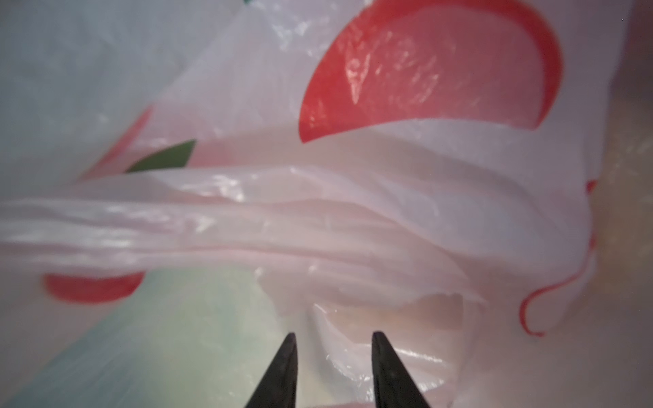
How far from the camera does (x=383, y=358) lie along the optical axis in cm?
7.8

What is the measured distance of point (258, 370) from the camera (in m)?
0.183

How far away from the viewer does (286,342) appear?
0.088m

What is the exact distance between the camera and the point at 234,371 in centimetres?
18.5

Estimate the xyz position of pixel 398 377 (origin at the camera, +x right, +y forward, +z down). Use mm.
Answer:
(21, 69, 47)

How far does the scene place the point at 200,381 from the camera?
187 millimetres

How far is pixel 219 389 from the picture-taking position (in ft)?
0.606

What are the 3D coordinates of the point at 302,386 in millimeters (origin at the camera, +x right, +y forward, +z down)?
(-19, 170, 122)

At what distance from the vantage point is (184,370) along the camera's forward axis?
7.46 inches

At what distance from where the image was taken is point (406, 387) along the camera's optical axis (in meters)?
0.066

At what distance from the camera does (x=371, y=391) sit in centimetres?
15.6
